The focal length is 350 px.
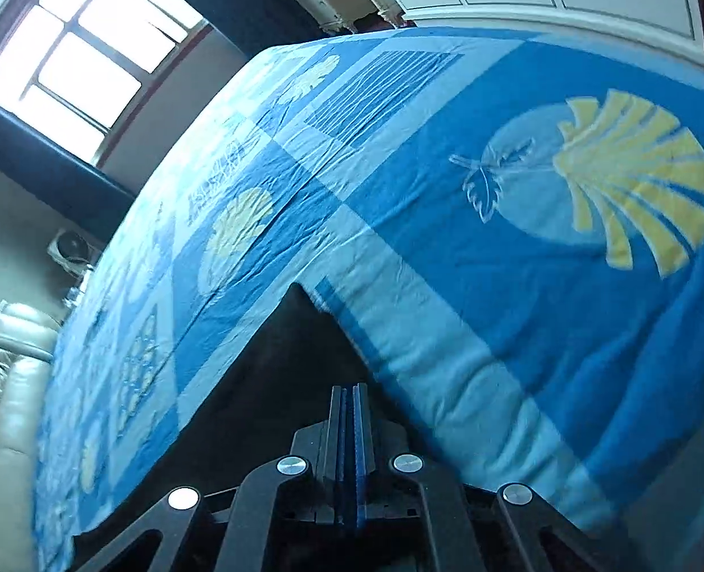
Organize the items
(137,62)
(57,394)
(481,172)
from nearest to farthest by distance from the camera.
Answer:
(481,172)
(57,394)
(137,62)

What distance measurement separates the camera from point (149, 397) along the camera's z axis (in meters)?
0.330

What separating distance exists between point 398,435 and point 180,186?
0.787 meters

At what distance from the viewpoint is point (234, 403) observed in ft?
0.708

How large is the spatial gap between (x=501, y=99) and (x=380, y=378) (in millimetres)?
204

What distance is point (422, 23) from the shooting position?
1317 mm

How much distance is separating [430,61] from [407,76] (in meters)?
0.030

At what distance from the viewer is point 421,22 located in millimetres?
1324

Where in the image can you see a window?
(78,58)

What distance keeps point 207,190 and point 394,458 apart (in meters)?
0.551

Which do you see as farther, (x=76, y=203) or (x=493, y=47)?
(x=76, y=203)

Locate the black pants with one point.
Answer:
(283, 359)

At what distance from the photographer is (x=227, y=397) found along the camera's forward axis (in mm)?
222

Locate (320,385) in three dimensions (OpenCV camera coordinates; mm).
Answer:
(-17, 54, 184)

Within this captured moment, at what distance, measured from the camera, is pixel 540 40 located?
8.48 inches

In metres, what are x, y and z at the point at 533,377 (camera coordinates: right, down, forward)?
(0.072, 0.035, 0.122)

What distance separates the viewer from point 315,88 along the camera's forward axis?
1.465ft

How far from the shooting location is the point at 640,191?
121mm

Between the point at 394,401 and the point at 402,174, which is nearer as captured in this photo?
the point at 394,401
